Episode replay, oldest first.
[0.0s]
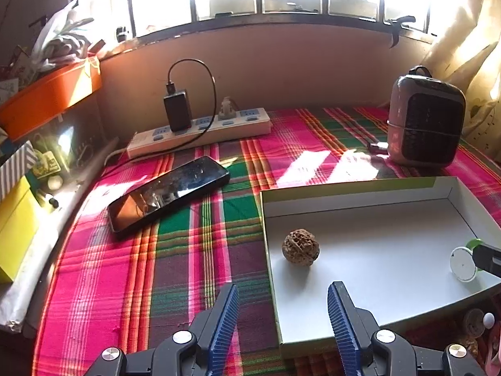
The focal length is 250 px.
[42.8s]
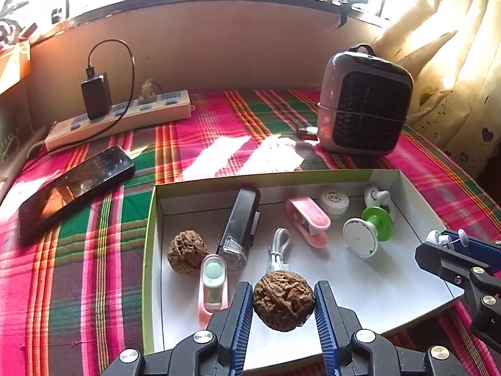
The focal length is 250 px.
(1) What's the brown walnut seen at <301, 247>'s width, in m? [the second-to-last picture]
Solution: approximately 0.030 m
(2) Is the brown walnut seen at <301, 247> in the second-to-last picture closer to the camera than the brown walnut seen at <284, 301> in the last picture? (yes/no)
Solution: no
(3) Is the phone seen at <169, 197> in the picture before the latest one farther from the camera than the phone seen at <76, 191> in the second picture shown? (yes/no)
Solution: yes
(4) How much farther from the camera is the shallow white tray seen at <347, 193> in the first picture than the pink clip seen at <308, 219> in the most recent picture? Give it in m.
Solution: 0.055 m
